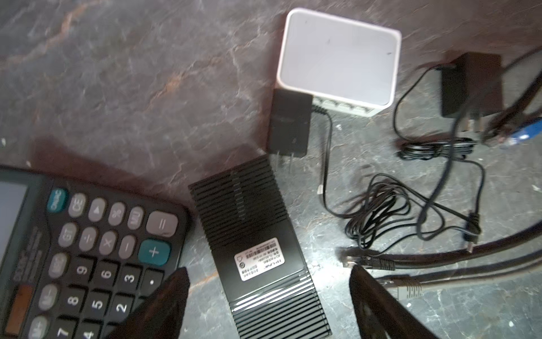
Operator: Suppose the calculator at (87, 249) and the white switch at (337, 58) swapped positions. From the camera's view, which side of the calculator at (87, 249) would the white switch at (337, 58) sit on, right or left?
Robot: Left
Operator: From the camera's view, to catch the calculator at (87, 249) before it topples sideways into the black power adapter at (290, 123), put the support on its right or left side?
Robot: Right
Operator: A horizontal line sweeps down the photo from the top edge. Which of the white switch at (337, 58) or the black power adapter at (290, 123) does it touch first?
Robot: The white switch
